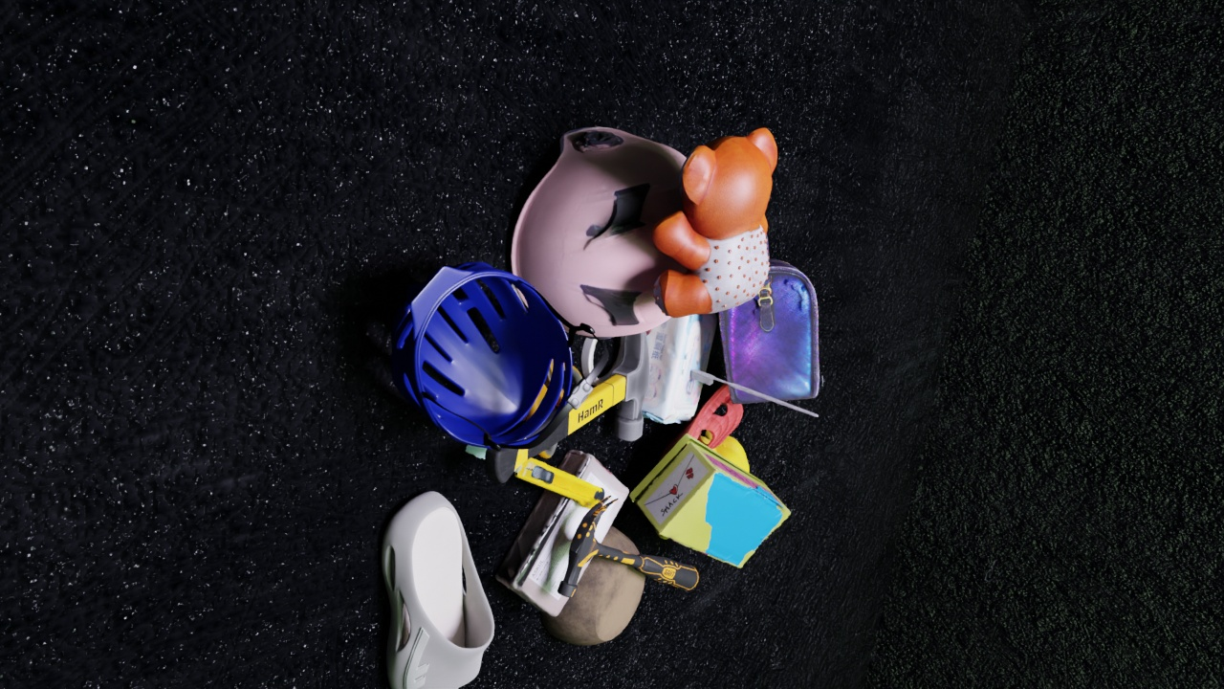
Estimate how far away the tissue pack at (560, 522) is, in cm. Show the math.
Edge pixels: (603, 466), (524, 599)
Actual size parallel to the image plane ≈ 18.7 cm
Size in pixels = sqrt((603 - 524)^2 + (599 - 466)^2) = 155 px
Focal length ≈ 880 px
Distance = focal length * actual size / size in pixels = 880 * 18.7 / 155 = 106.2 cm
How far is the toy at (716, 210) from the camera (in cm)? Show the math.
Edge pixels: (720, 137), (705, 313)
Actual size parallel to the image plane ≈ 17.3 cm
Size in pixels = sqrt((720 - 705)^2 + (313 - 137)^2) = 177 px
Distance = focal length * actual size / size in pixels = 880 * 17.3 / 177 = 86.0 cm
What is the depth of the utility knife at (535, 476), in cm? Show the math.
Edge pixels: (467, 452), (605, 493)
Actual size parallel to the image plane ≈ 16.1 cm
Size in pixels = sqrt((605 - 467)^2 + (493 - 452)^2) = 144 px
Distance = focal length * actual size / size in pixels = 880 * 16.1 / 144 = 98.4 cm
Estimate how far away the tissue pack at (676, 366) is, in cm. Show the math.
Edge pixels: (682, 317), (675, 423)
Actual size parallel to the image plane ≈ 14.3 cm
Size in pixels = sqrt((682 - 675)^2 + (423 - 317)^2) = 106 px
Distance = focal length * actual size / size in pixels = 880 * 14.3 / 106 = 118.7 cm
